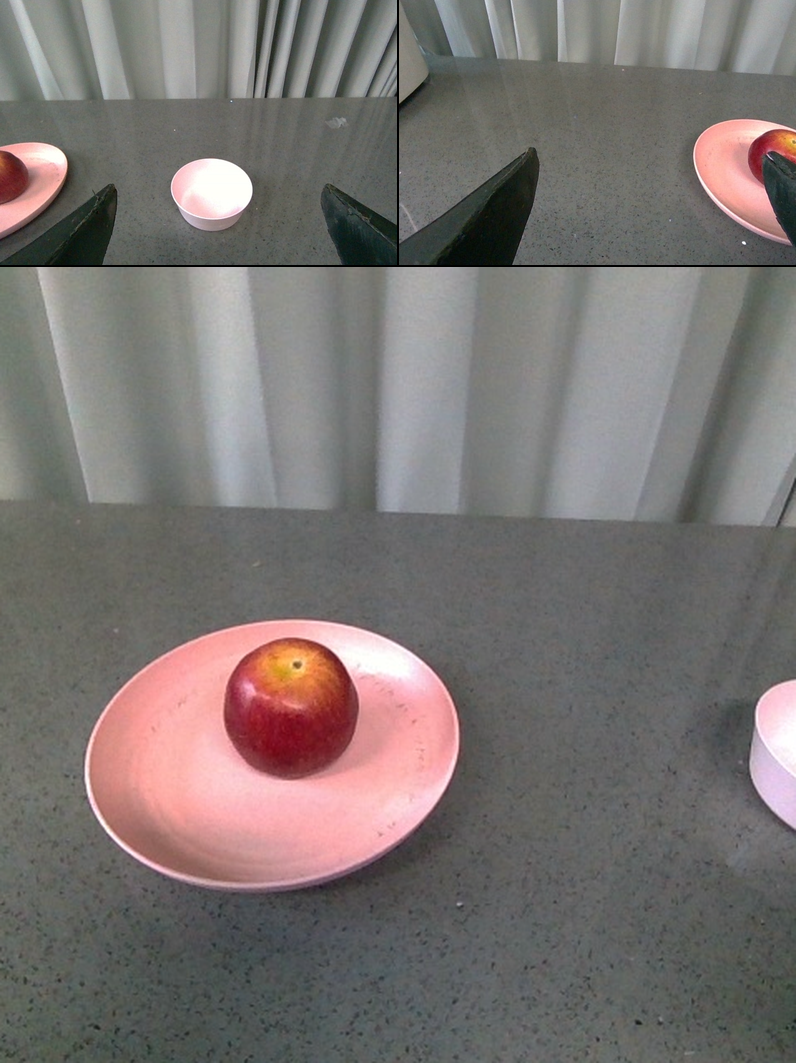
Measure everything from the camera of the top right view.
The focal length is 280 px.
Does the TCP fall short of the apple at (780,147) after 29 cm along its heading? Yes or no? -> no
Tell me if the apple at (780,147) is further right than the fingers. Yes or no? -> yes
